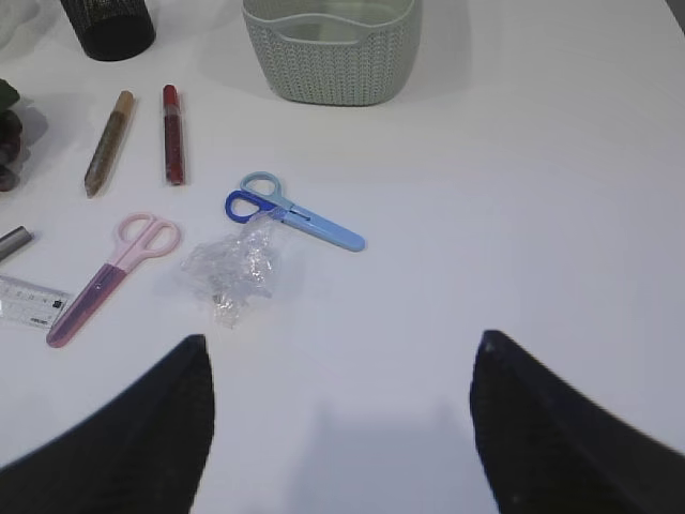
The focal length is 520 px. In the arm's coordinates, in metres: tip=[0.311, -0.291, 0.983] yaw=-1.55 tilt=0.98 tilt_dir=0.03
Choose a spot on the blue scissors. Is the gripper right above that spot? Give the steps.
Blue scissors: pixel (294, 214)
Spot straight below the gripper: (342, 481)
Gap right in the image ≈ -0.035 m
Gap up in the image ≈ 0.196 m
Image right, in the arm's axes = (cos(yaw), sin(yaw)) = (cos(-1.55), sin(-1.55)) = (0.021, -1.000)
Image up, in the arm's axes = (-sin(yaw), cos(yaw)) = (1.000, 0.021)
Move = gap right · image right + gap up · image up = -0.035 · (0.021, -1.000) + 0.196 · (1.000, 0.021) = (0.195, 0.039) m
Goal = tip + move = (0.311, -0.291) + (0.195, 0.039) = (0.506, -0.252) m
Distance to move = √(0.195² + 0.039²) = 0.199 m
Lined up (within 0.02 m)? 0.199 ≥ 0.02, so no
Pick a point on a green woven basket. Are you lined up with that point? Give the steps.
Green woven basket: pixel (333, 48)
Spot straight below the gripper: (342, 481)
Gap right in the image ≈ -0.001 m
Gap up in the image ≈ 0.325 m
Image right, in the arm's axes = (cos(yaw), sin(yaw)) = (cos(-1.55), sin(-1.55)) = (0.021, -1.000)
Image up, in the arm's axes = (-sin(yaw), cos(yaw)) = (1.000, 0.021)
Move = gap right · image right + gap up · image up = -0.001 · (0.021, -1.000) + 0.325 · (1.000, 0.021) = (0.325, 0.008) m
Goal = tip + move = (0.311, -0.291) + (0.325, 0.008) = (0.636, -0.283) m
Distance to move = √(0.325² + 0.008²) = 0.325 m
Lined up (within 0.02 m)? 0.325 ≥ 0.02, so no
